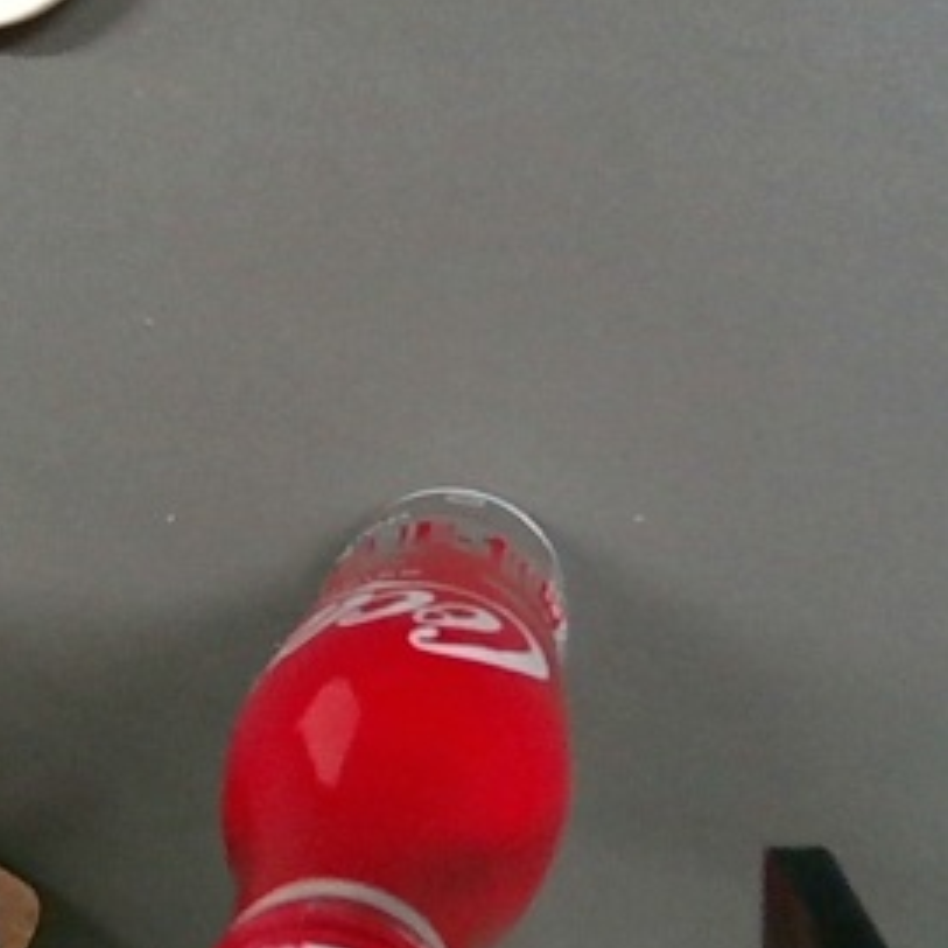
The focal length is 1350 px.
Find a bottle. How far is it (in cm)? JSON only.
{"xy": [397, 795], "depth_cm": 17.9}
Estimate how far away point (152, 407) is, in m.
0.31
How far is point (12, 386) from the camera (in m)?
0.31
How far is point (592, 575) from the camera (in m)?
0.31
